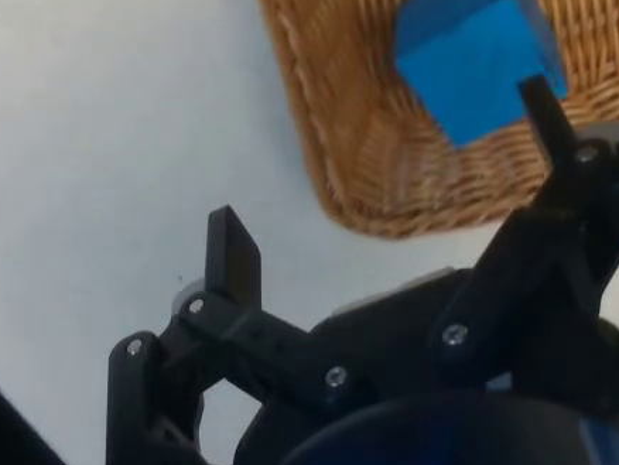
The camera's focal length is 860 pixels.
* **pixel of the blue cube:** (478, 44)
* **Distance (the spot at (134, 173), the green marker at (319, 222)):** No green marker in this image.
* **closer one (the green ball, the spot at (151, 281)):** Not visible.
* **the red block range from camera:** Not visible.
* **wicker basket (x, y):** (315, 86)
